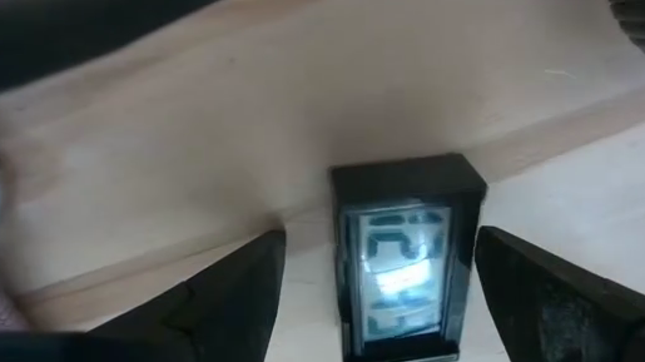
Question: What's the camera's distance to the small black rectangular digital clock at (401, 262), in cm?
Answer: Approx. 10.2 cm.

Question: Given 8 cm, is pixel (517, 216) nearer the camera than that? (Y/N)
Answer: N.

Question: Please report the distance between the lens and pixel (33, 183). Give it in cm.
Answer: Approx. 9.6 cm.

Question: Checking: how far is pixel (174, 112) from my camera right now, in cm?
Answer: Approx. 9.1 cm.

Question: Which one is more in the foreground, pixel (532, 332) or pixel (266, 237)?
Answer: Pixel (532, 332).

